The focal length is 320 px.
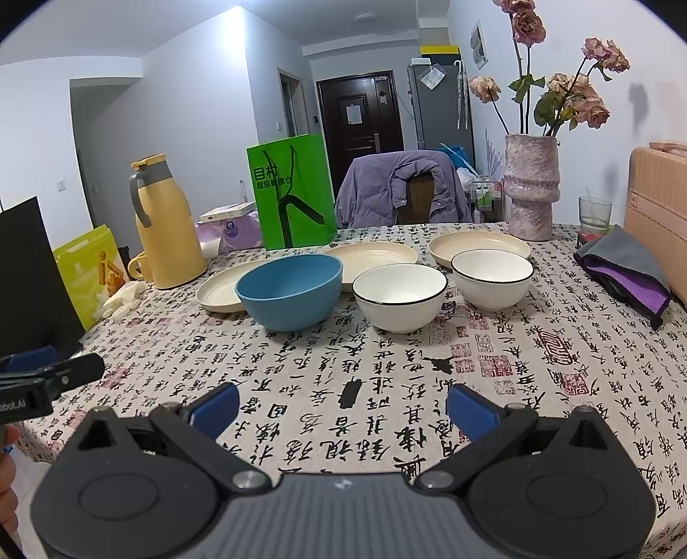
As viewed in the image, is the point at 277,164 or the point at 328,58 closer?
the point at 277,164

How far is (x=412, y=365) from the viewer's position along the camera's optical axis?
0.337m

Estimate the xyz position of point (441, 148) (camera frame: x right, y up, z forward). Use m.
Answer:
(0.860, 1.430, 2.479)

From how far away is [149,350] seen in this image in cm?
43.9

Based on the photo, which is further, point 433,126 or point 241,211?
point 433,126

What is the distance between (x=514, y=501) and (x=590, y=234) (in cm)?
75.0

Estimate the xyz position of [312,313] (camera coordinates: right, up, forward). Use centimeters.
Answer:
(-3.9, -0.3, 39.0)

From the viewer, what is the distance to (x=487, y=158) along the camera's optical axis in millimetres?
2160

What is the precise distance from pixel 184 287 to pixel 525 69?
172.6 centimetres

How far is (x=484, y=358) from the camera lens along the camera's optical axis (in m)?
0.324

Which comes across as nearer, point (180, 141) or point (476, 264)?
point (476, 264)

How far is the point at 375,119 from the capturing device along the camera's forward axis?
4.227 metres

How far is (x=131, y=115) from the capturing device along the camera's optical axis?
2571 millimetres

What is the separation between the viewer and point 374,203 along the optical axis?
131.6cm

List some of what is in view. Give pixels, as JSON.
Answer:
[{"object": "blue bowl", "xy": [290, 290]}]

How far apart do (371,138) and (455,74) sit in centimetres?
220.2

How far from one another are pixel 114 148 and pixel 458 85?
3.953m

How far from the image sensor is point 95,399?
34.0 cm
